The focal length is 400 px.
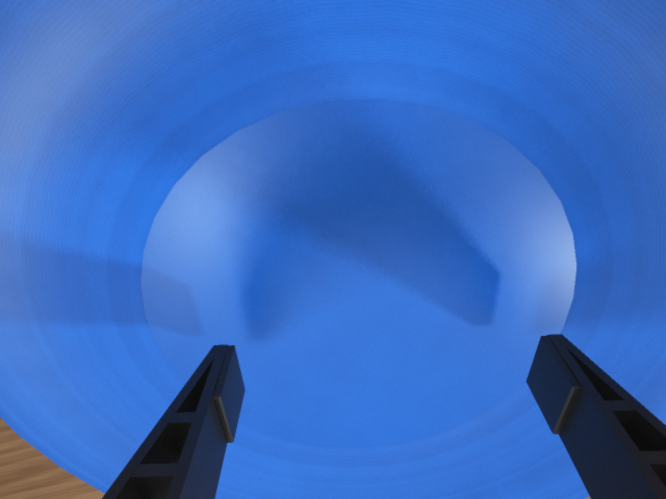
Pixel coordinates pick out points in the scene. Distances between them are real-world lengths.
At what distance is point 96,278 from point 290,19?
0.08 m

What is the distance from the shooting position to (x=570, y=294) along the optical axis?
0.372ft

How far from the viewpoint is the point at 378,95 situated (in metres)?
0.09

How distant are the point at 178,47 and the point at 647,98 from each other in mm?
93

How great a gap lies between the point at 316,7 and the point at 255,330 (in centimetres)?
8.6

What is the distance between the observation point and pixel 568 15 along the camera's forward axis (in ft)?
0.23

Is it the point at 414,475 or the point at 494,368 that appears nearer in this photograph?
the point at 494,368

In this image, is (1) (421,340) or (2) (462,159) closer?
(2) (462,159)

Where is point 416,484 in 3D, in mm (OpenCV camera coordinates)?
(32, 90, 151)

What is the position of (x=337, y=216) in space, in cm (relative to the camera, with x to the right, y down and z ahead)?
(0.1, -0.8, 10.1)

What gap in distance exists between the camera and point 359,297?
0.11 metres

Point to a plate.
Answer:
(330, 231)

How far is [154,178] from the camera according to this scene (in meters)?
0.09

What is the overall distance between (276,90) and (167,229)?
0.150 feet

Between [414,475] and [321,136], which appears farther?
[414,475]

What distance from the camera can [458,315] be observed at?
117 millimetres

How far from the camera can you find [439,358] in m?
0.13

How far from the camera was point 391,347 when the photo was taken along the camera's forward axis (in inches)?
4.86
